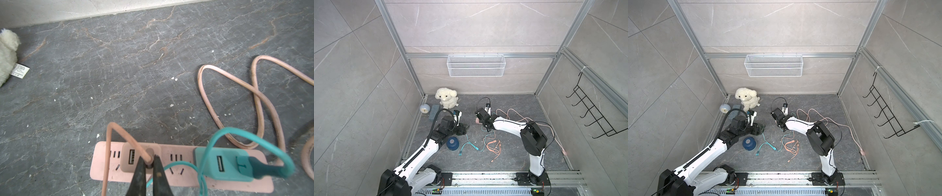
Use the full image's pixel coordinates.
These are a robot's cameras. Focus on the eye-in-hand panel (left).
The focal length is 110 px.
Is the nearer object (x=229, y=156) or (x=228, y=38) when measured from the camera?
(x=229, y=156)

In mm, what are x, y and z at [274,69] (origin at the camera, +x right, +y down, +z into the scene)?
(249, -54, 221)

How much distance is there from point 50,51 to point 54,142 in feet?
0.66

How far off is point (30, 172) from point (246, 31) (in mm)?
494

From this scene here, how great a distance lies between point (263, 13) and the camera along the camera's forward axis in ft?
0.92

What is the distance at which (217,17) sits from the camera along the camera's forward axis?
0.28 m

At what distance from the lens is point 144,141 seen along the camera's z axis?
0.595ft

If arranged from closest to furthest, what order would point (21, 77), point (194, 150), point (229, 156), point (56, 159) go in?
point (229, 156)
point (194, 150)
point (56, 159)
point (21, 77)

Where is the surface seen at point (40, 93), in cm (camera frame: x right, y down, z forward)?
(-21.9, -0.9, 21.8)

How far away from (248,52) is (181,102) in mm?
189

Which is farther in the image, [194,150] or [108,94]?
[108,94]

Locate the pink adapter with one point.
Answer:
(125, 166)

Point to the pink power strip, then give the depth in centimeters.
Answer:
[187, 180], 13.7 centimeters

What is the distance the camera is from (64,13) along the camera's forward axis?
295 millimetres

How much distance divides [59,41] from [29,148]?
0.22 meters

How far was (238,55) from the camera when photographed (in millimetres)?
236

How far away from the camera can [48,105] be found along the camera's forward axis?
209 millimetres

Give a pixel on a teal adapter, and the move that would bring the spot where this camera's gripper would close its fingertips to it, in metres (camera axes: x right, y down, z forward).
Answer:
[225,164], offset (0.069, 0.007, 0.007)

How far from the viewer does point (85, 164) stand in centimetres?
17.2

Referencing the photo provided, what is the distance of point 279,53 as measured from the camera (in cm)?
23.6
